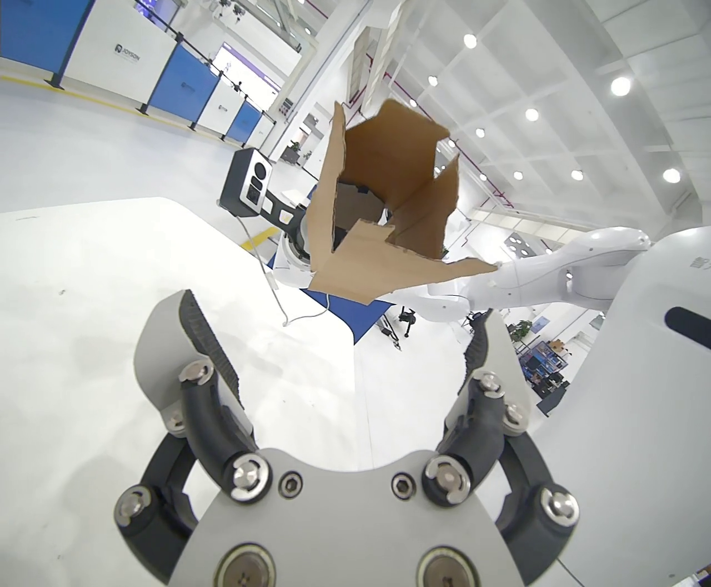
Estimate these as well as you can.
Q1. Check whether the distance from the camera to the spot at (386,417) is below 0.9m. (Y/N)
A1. N

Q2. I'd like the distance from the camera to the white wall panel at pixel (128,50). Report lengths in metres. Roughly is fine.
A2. 2.62m

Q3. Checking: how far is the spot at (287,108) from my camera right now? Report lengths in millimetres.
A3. 5172mm

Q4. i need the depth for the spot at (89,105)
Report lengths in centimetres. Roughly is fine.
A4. 242cm

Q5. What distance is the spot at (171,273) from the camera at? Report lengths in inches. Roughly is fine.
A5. 18in

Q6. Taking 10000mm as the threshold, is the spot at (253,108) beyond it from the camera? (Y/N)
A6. N

